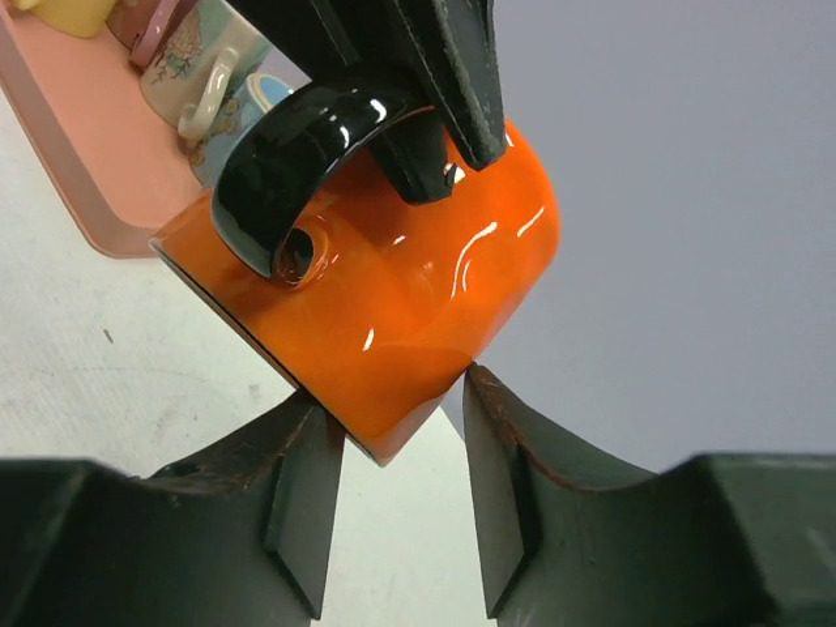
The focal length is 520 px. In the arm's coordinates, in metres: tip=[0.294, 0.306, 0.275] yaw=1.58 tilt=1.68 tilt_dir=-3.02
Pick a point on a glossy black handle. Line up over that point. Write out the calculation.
Glossy black handle: at (281, 162)
Spot straight below the gripper: (405, 376)
Gap right in the picture ≈ -0.067 m
Gap up in the picture ≈ -0.020 m, ignoring height (the point only appears above the landing spot because of the viewpoint)
Picture right, in the arm's axes = (cos(yaw), sin(yaw)) = (cos(1.58), sin(1.58)) = (-0.009, 1.000)
Picture up, in the arm's axes = (-sin(yaw), cos(yaw)) = (-1.000, -0.009)
Move = gap right × picture right + gap up × picture up = -0.067 × (-0.009, 1.000) + (-0.020) × (-1.000, -0.009) = (0.021, -0.067) m
New position = tip + move = (0.294, 0.306) + (0.021, -0.067) = (0.315, 0.239) m
Length of the move = √(0.021² + (-0.067)²) = 0.070 m
Lined up to begin with (within 0.02 m)? 0.070 ≥ 0.02, so no
